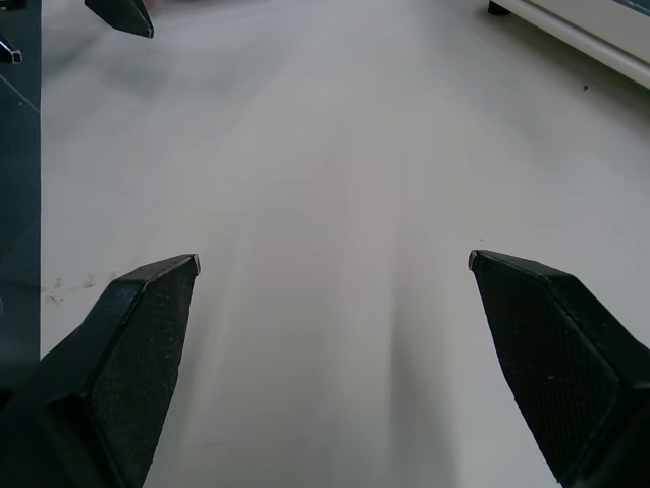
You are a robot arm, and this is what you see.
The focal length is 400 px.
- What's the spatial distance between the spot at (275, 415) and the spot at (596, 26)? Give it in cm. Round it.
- Looks like 25 centimeters.
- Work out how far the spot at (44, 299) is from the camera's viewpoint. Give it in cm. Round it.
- I'd estimate 17 centimeters.
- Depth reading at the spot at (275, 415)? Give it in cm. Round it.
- 13 centimeters, roughly.
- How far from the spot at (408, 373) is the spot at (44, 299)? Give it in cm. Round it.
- Just about 16 centimeters.
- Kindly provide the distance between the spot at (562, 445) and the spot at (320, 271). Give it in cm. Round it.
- Roughly 11 centimeters.
